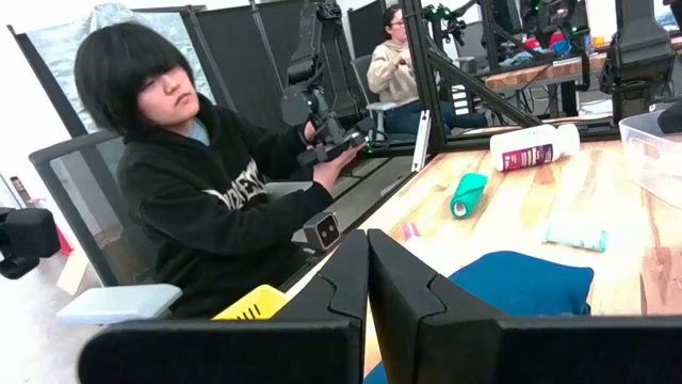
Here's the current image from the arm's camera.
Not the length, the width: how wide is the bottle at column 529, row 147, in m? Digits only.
0.067
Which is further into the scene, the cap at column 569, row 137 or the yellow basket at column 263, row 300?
cap
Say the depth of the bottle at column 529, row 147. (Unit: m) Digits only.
0.589
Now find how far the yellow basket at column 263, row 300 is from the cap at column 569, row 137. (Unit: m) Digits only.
0.554
